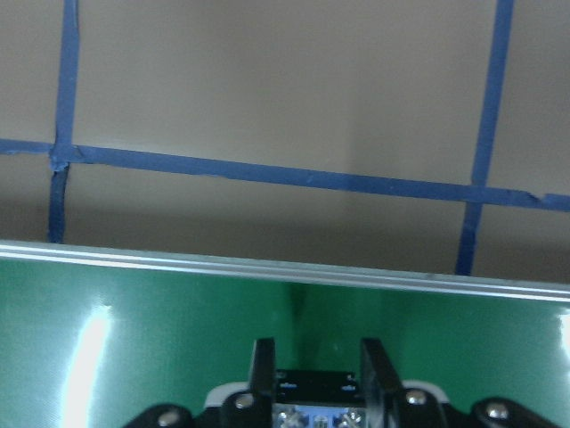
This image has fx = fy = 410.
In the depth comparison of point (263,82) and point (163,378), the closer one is point (163,378).
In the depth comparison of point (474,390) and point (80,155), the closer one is point (474,390).
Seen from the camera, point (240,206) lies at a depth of 24 cm.
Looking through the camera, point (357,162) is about 24 cm away.
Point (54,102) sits 24 cm from the camera.
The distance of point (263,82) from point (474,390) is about 19 cm.
